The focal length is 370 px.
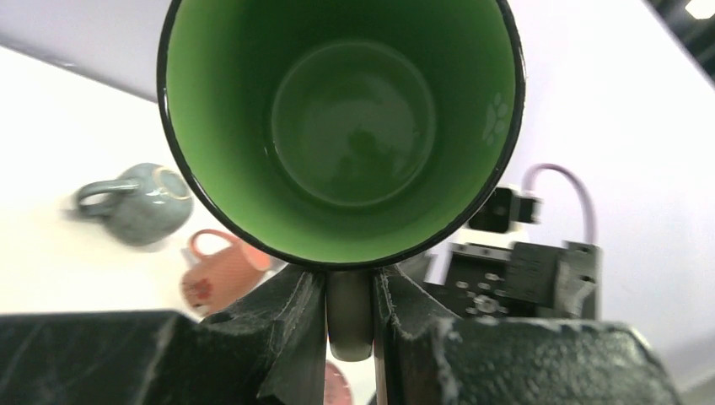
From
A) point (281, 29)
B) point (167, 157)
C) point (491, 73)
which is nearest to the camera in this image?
point (491, 73)

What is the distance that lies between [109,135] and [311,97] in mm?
536

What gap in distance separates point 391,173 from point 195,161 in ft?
0.25

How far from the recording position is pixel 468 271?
300mm

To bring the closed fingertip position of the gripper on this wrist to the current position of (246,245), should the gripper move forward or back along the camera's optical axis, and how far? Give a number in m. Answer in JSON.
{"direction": "forward", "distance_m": 0.333}

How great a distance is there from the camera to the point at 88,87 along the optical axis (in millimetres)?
565

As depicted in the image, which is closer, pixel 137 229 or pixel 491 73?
pixel 491 73

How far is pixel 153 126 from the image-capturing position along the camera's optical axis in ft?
2.12

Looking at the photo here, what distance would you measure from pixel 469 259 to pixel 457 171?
8.08 inches

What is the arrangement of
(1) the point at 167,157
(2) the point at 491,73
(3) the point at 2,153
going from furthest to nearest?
(1) the point at 167,157 → (3) the point at 2,153 → (2) the point at 491,73

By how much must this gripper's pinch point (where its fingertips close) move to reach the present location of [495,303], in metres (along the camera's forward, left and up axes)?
(0.128, -0.106, -0.057)

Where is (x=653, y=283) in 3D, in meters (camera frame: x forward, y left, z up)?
(0.783, -0.631, -0.165)

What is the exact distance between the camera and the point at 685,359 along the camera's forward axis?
2.561 ft

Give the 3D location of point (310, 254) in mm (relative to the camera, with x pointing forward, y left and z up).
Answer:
(99, 14, -13)

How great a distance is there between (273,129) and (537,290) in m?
0.22

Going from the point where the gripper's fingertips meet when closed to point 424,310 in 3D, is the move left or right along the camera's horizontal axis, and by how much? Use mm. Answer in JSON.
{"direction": "right", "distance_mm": 18}

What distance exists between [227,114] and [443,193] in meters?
0.07

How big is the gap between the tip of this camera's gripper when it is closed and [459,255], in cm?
18.2

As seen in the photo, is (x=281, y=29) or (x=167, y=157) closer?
(x=281, y=29)

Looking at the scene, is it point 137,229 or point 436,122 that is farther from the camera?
point 137,229

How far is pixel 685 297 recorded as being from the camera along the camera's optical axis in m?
0.77

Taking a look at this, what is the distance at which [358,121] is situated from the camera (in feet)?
0.48

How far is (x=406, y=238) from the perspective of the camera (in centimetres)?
10.1

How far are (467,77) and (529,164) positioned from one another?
0.80 metres

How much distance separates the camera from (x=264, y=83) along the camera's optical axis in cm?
13.5

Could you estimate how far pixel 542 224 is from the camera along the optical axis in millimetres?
828

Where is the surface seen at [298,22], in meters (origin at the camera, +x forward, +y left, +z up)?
(0.127, 0.022, 0.064)
